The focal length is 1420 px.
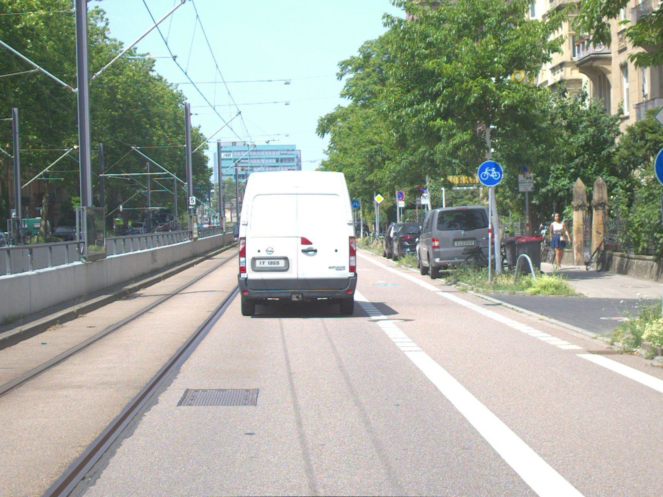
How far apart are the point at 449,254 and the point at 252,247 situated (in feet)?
53.8

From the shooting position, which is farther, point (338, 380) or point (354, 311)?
point (354, 311)

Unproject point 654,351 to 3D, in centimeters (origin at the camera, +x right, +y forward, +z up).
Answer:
(390, 1721, -124)

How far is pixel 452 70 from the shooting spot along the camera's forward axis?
33.6m

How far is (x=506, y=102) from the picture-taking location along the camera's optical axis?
33.8 m

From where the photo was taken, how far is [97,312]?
25961mm

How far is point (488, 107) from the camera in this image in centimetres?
3503

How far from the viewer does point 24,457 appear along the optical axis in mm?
9467

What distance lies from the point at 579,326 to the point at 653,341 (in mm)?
4161

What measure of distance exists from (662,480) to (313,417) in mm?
3524

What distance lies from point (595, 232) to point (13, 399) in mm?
30722

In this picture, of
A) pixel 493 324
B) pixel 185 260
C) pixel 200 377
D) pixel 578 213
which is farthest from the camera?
pixel 185 260

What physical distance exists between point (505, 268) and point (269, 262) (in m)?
13.3

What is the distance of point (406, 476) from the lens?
8821 mm

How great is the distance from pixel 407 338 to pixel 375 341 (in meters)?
0.61

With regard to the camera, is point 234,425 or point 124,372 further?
point 124,372

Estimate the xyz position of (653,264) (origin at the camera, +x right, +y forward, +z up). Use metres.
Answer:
(7.82, 34.58, -0.38)

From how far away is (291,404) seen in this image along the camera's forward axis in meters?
12.2

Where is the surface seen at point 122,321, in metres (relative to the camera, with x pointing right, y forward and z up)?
(-3.44, 23.36, -1.19)

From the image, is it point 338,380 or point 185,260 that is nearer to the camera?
point 338,380

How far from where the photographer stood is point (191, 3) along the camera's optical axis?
31.5 m

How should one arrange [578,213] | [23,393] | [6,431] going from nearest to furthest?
[6,431], [23,393], [578,213]

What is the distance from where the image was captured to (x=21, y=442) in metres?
10.0
